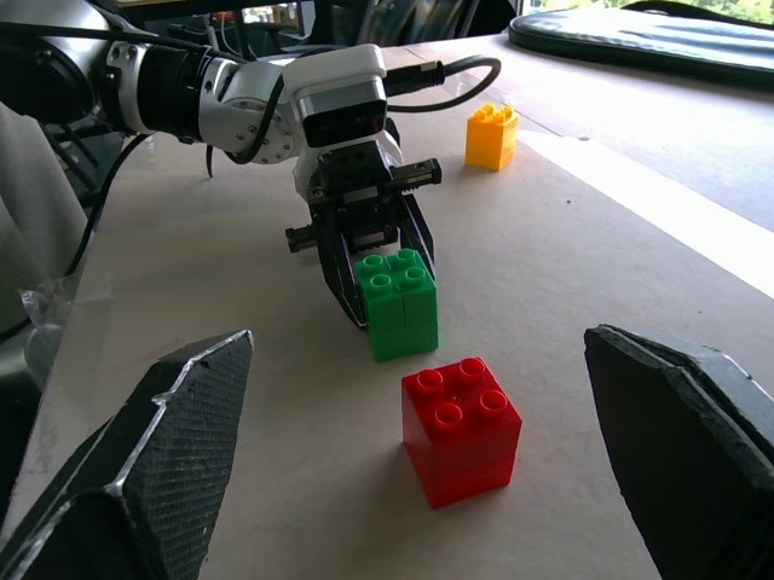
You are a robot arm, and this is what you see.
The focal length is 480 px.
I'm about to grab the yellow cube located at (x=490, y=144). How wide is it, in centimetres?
3.8 centimetres
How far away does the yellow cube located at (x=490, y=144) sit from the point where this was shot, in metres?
0.370 metres
